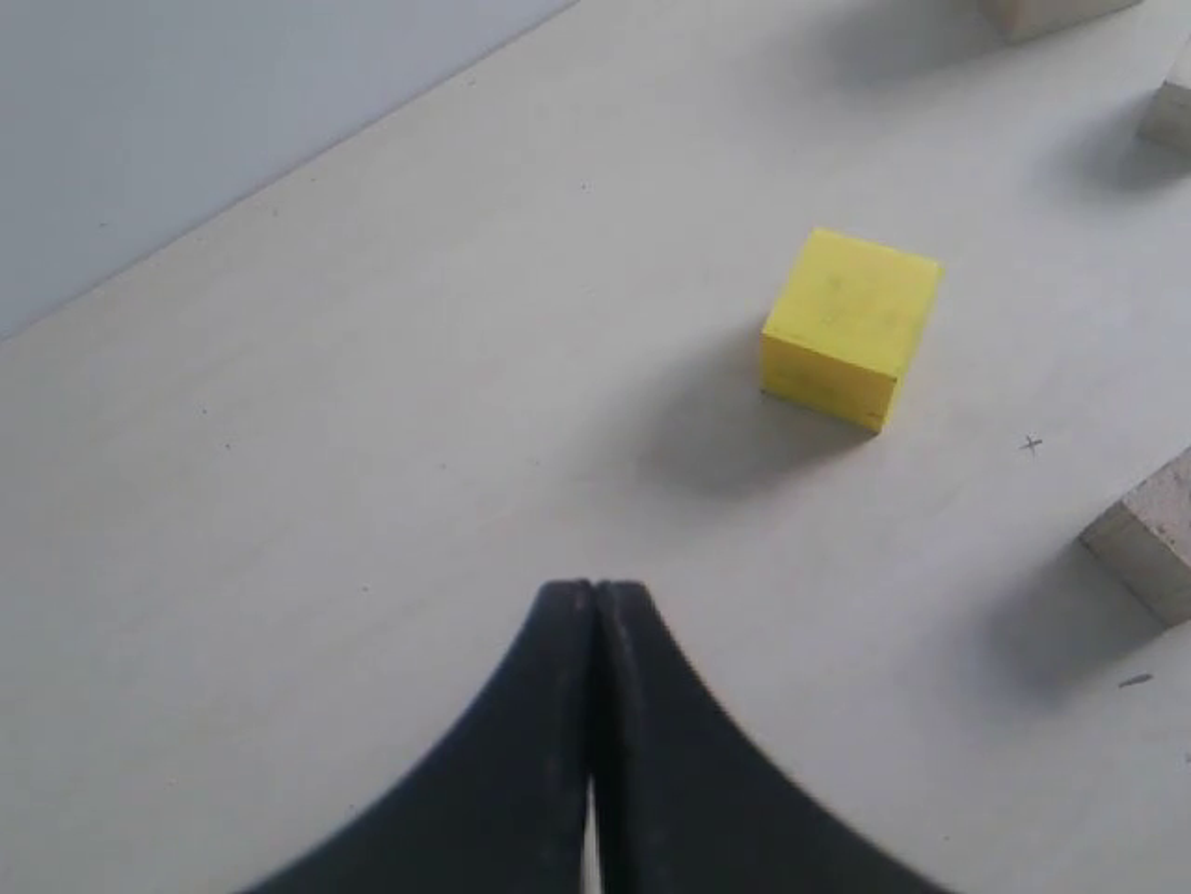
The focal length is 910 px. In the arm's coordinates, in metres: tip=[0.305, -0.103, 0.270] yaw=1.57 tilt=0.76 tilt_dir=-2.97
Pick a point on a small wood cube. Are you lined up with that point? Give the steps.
Small wood cube: at (1139, 539)
Going straight down, the gripper lands at: (706, 742)
Gap right in the image ~ 0.171 m
Gap up in the image ~ 0.073 m
Image right, in the arm's axes = (cos(yaw), sin(yaw)) = (cos(1.57), sin(1.57)) = (0.001, 1.000)
Image up, in the arm's axes = (-sin(yaw), cos(yaw)) = (-1.000, 0.001)
Move = gap right * image right + gap up * image up = 0.171 * (0.001, 1.000) + 0.073 * (-1.000, 0.001) = (-0.073, 0.171) m
Target = tip + move = (0.305, -0.103) + (-0.073, 0.171) = (0.232, 0.068) m
Distance to move = sqrt((-0.073)**2 + 0.171**2) = 0.186 m
Lined up (within 0.02 m)? 0.186 >= 0.02, so no
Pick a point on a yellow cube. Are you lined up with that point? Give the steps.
Yellow cube: at (842, 334)
Going straight down, the gripper lands at: (706, 742)
Gap right in the image ~ 0.067 m
Gap up in the image ~ 0.160 m
Image right, in the arm's axes = (cos(yaw), sin(yaw)) = (cos(1.57), sin(1.57)) = (0.001, 1.000)
Image up, in the arm's axes = (-sin(yaw), cos(yaw)) = (-1.000, 0.001)
Move = gap right * image right + gap up * image up = 0.067 * (0.001, 1.000) + 0.160 * (-1.000, 0.001) = (-0.160, 0.067) m
Target = tip + move = (0.305, -0.103) + (-0.160, 0.067) = (0.145, -0.036) m
Distance to move = sqrt((-0.160)**2 + 0.067**2) = 0.173 m
Lined up (within 0.02 m)? 0.173 >= 0.02, so no
